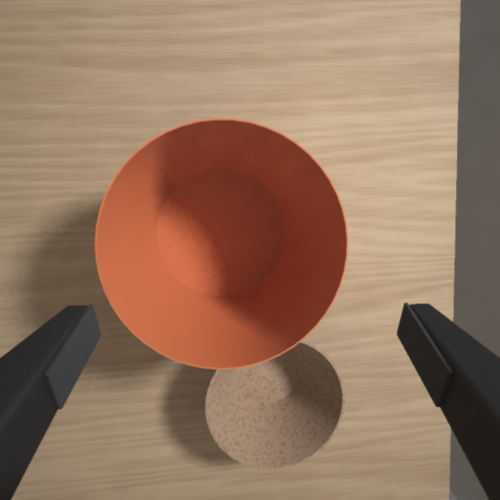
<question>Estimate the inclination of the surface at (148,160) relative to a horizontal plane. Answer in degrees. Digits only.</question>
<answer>86</answer>
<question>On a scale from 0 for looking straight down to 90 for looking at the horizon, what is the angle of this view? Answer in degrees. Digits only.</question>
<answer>9</answer>
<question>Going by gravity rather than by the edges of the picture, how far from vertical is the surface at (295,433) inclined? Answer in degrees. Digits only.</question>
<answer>25</answer>
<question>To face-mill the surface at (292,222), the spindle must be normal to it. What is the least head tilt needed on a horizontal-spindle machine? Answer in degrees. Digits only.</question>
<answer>12</answer>
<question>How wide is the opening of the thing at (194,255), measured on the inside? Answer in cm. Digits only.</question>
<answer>18.6</answer>
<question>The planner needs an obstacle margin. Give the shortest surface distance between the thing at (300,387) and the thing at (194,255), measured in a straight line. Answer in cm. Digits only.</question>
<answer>2.1</answer>
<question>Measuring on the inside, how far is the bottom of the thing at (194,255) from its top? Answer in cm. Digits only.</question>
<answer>15.1</answer>
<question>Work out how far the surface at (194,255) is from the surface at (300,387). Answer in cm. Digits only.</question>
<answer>21.0</answer>
